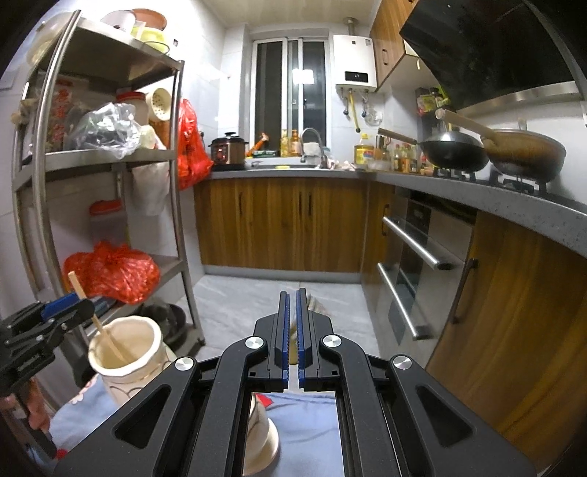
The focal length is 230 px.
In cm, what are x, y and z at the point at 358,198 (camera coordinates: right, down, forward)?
(41.0, -28.3, 137.6)

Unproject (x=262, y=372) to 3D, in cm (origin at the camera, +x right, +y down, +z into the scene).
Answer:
(-1.1, 4.6, 7.0)

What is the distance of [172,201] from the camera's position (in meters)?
0.753

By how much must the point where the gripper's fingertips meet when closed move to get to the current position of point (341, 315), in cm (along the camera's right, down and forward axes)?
(27.1, 38.3, 112.4)

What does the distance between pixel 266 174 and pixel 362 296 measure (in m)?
1.005

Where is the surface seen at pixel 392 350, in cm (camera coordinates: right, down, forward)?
(38.5, 42.2, 75.6)

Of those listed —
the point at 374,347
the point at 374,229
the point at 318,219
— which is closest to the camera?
the point at 374,347

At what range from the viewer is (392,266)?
0.884 metres

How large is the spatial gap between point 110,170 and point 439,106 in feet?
5.886

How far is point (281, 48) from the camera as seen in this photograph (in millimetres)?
1635

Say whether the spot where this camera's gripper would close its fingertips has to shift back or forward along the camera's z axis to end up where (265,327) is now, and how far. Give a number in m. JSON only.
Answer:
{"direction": "back", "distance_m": 0.034}

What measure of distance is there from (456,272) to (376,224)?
79.7 cm

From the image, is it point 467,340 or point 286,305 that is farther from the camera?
point 467,340

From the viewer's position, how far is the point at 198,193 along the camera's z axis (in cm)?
148.9

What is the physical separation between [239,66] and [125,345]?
2173 mm

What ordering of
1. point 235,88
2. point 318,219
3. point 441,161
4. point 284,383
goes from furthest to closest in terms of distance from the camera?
point 235,88, point 318,219, point 441,161, point 284,383

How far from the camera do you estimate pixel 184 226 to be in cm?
141.5

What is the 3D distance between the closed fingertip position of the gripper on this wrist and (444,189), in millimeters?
466

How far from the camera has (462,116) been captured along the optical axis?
1.165 feet

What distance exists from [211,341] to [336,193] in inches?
44.11

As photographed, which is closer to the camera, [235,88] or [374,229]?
[374,229]

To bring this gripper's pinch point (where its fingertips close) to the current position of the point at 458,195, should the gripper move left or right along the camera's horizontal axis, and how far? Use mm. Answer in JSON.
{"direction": "right", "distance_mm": 327}

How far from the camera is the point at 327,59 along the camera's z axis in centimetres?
164.3

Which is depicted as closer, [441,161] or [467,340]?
[467,340]

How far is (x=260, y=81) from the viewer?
1783 mm

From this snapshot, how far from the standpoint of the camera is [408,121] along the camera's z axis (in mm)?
1416

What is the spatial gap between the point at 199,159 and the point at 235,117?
0.727 metres
